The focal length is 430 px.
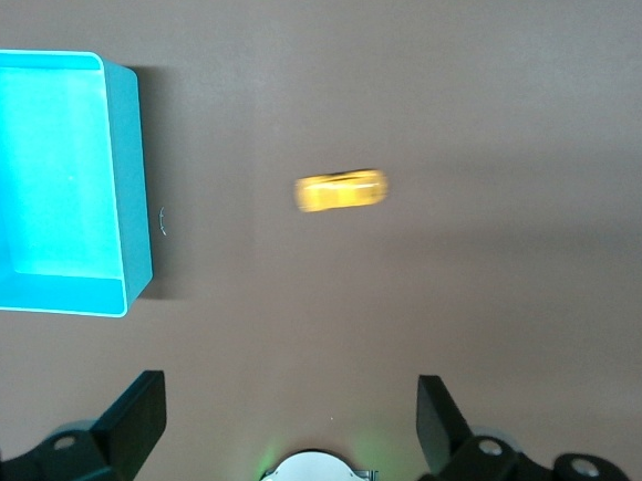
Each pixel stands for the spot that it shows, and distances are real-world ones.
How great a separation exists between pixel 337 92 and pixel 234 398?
1.649 feet

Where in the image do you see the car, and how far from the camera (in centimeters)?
(341, 190), 59.9 centimeters

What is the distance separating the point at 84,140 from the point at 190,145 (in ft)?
0.504

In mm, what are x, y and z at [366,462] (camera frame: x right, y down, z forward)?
(78, 376, 724)

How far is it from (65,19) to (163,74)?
143 mm

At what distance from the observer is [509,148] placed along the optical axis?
1.878ft

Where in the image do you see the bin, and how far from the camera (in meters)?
(135, 188), 0.584 meters

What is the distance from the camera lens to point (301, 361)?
0.676m

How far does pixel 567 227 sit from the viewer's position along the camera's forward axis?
59.7 cm

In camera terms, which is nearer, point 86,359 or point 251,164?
point 251,164

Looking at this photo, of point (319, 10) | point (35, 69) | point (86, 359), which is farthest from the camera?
point (86, 359)

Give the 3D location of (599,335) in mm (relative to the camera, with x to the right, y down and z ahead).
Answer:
(417, 143, 640)

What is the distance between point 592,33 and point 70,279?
795 millimetres

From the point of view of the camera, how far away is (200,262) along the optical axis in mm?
639

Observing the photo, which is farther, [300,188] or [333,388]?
[333,388]

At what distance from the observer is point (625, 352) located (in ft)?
2.117

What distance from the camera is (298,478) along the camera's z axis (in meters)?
0.683

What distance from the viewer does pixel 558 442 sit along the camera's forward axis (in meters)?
0.695

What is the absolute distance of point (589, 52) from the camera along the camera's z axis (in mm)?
535
